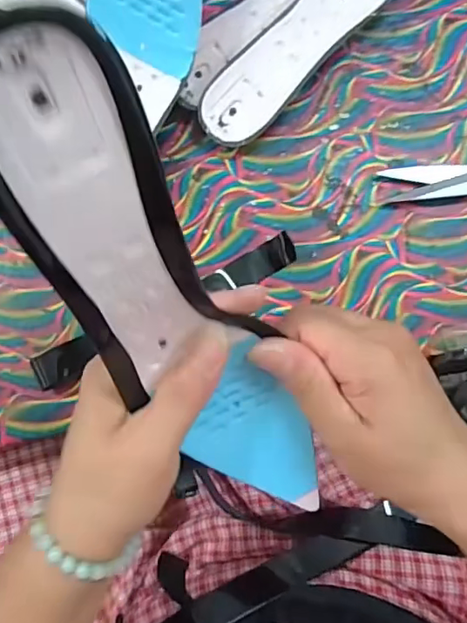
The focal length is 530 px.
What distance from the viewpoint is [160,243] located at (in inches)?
7.31

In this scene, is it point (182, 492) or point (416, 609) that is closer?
point (416, 609)

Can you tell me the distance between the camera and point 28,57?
0.446 ft

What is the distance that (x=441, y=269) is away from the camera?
38.7 centimetres

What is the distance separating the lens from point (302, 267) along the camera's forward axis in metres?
0.387

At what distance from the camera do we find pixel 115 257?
18.1cm

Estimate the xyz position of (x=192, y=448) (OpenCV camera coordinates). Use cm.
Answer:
(-2.1, 6.7, 26.3)

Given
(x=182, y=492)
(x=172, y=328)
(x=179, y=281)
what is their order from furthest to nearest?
(x=182, y=492) → (x=172, y=328) → (x=179, y=281)

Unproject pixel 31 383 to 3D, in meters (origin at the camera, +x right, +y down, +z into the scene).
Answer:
(-0.145, 0.051, 0.372)

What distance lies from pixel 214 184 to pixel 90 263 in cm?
23.3

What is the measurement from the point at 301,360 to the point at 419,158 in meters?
0.226

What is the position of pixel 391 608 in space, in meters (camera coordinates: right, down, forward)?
(0.108, 0.205, 0.378)

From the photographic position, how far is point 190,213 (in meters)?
0.389

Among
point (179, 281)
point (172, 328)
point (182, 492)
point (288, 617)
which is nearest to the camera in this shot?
point (179, 281)

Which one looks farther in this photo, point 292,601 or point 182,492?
point 182,492

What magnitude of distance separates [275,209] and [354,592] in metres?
0.276

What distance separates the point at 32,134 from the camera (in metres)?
0.146

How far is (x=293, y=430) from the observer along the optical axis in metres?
0.278

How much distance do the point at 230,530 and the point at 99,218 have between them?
341mm

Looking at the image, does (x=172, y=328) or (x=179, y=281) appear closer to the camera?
(x=179, y=281)

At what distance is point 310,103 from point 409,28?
3.69 inches

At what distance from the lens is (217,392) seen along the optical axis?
0.853 feet
